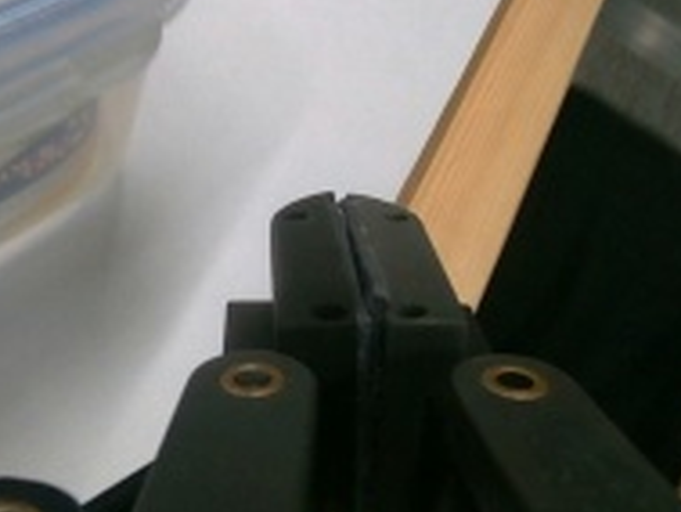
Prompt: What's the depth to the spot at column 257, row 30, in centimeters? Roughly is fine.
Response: Roughly 20 centimeters.

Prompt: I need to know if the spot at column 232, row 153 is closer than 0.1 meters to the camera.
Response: No.

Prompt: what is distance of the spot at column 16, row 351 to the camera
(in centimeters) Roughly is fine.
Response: Roughly 14 centimeters.

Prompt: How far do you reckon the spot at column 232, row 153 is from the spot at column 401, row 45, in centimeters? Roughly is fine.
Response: Roughly 6 centimeters.

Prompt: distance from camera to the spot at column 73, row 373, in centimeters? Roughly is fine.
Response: Roughly 14 centimeters.

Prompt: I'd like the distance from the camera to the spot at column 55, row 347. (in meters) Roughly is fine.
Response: Roughly 0.14 meters.

